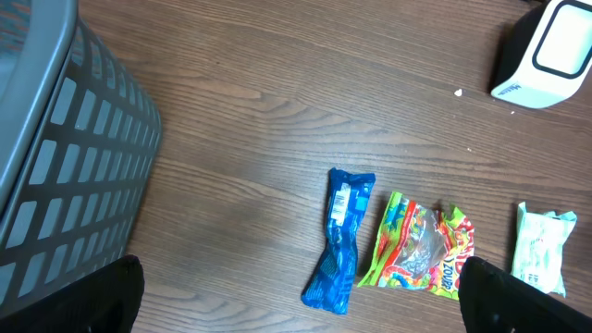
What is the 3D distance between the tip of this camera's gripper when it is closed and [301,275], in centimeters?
33.3

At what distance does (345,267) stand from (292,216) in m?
0.095

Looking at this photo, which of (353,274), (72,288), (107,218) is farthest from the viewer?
(353,274)

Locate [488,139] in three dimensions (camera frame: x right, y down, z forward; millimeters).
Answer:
(283, -42, 440)

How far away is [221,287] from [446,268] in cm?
29.8

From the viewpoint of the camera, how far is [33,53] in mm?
149

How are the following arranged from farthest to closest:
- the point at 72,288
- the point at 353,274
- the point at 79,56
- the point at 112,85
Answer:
the point at 353,274 → the point at 112,85 → the point at 79,56 → the point at 72,288

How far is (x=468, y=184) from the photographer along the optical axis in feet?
1.424

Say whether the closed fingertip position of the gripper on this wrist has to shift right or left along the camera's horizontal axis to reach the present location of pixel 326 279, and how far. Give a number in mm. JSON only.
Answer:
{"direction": "right", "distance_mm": 39}

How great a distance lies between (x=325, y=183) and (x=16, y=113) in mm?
327

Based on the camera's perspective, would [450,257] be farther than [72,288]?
Yes

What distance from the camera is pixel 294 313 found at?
1.331 feet

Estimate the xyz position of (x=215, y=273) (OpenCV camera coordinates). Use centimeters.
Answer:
(-10.8, 14.1, 40.0)

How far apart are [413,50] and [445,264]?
0.302 meters

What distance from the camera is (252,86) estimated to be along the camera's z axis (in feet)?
1.363

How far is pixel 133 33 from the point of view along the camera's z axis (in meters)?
0.405

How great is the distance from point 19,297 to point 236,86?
31.0cm

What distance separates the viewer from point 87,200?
24.2 cm

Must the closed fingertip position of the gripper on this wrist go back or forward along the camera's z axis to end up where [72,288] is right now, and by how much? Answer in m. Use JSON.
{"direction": "back", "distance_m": 0.023}

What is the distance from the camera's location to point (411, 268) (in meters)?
0.369

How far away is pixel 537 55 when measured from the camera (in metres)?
0.379

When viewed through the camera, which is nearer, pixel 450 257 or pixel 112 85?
pixel 112 85

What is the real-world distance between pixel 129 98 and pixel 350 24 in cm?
31.4

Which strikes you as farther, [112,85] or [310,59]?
[310,59]

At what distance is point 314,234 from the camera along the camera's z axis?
0.413 m

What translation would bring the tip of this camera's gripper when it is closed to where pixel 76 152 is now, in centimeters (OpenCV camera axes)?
(-15.2, -4.4, 11.1)

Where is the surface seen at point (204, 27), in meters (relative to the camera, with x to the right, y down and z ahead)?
(-0.128, -0.194, 0.414)
